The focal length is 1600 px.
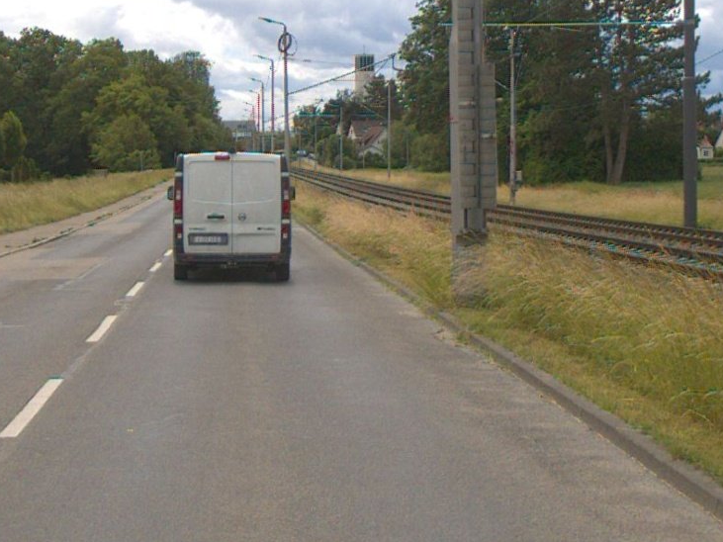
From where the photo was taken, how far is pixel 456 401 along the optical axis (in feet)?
38.5

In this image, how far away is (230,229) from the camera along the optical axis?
78.3 ft

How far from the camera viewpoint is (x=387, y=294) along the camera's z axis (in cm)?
2318

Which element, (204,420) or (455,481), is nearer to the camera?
(455,481)

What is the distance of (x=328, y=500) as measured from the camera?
8040 millimetres

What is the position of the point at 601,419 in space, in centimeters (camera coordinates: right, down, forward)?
(154, 91, 1040)

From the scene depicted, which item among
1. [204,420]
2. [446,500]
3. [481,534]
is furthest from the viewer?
[204,420]

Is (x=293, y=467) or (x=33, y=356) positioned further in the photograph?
(x=33, y=356)

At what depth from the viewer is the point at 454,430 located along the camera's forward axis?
10.4 meters

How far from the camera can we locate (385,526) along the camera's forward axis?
7.49 m

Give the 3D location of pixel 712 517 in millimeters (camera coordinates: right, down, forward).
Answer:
(1654, 1107, 7725)

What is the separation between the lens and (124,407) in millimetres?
11420

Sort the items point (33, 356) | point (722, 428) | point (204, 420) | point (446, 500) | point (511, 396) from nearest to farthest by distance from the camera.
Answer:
point (446, 500)
point (722, 428)
point (204, 420)
point (511, 396)
point (33, 356)

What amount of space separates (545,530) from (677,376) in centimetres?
372

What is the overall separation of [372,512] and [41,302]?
14.6m

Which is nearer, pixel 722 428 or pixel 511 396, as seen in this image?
pixel 722 428

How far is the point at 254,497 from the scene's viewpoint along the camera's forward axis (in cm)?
808

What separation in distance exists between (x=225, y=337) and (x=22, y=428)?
6.28 metres

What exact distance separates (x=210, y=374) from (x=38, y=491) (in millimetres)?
5449

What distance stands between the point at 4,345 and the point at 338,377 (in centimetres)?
437

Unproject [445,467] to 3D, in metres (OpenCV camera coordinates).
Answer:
(0.46, 1.04, 9.04)

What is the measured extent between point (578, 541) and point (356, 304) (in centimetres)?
1406

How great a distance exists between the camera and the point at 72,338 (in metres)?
16.3
